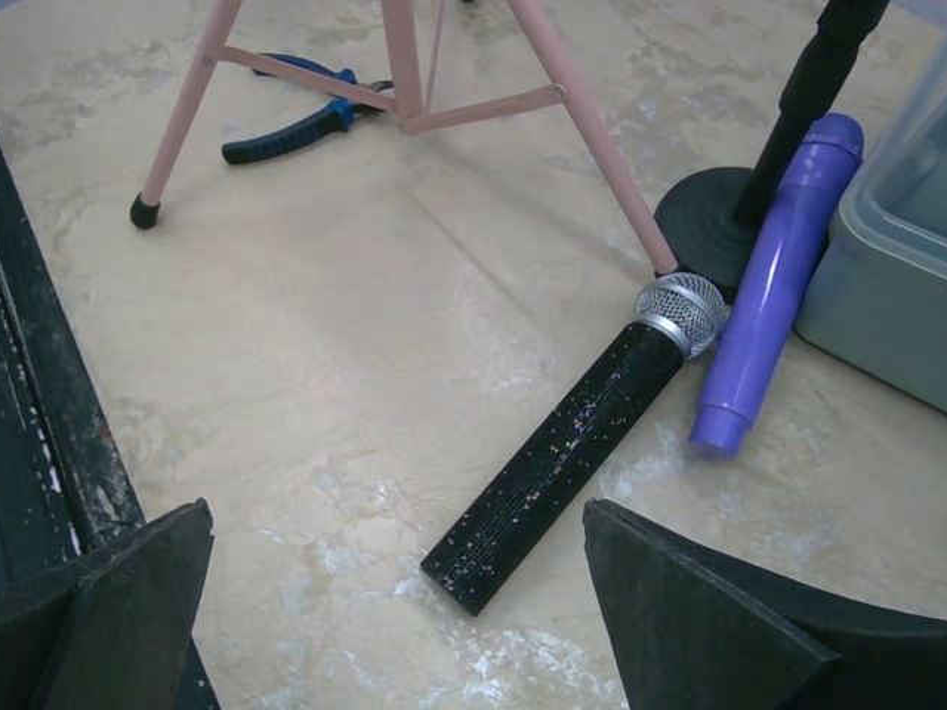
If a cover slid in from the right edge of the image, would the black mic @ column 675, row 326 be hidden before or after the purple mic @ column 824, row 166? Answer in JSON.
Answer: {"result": "after"}
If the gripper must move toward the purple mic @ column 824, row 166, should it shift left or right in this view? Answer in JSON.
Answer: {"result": "right"}
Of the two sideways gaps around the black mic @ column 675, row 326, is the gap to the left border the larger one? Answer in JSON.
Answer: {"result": "yes"}
